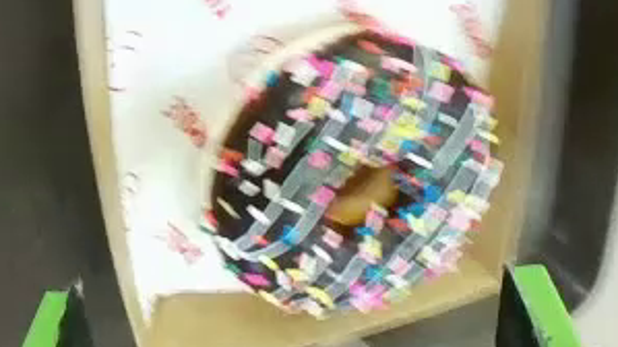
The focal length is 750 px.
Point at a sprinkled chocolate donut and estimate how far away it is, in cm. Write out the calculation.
Location: (358, 168)
Opposite edges: (284, 308), (420, 46)
Size in the image = √((420 − 284)² + (308 − 46)²) = 295 px
Physical size ≈ 9.1 cm
Depth = focal length × physical size / size in the image = 750 × 9.1 / 295 = 23.1 cm
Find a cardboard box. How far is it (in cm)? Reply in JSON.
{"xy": [197, 333], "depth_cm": 24.2}
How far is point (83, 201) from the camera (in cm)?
23.9
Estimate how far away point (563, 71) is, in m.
0.28
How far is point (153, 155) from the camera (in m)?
0.23
